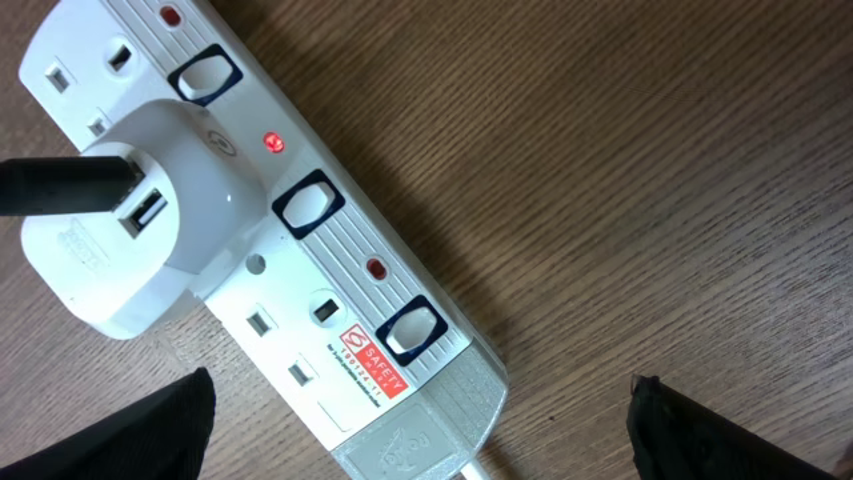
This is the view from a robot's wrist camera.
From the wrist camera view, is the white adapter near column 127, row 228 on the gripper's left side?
yes
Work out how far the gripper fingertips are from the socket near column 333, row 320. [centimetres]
5.7 centimetres
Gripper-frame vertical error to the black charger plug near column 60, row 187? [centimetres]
4.3 centimetres up
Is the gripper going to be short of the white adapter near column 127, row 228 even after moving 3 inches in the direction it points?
no
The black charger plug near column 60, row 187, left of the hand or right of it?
left
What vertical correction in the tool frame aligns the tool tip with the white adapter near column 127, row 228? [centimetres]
2.7 centimetres up
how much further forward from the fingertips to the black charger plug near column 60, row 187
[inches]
0.6 inches
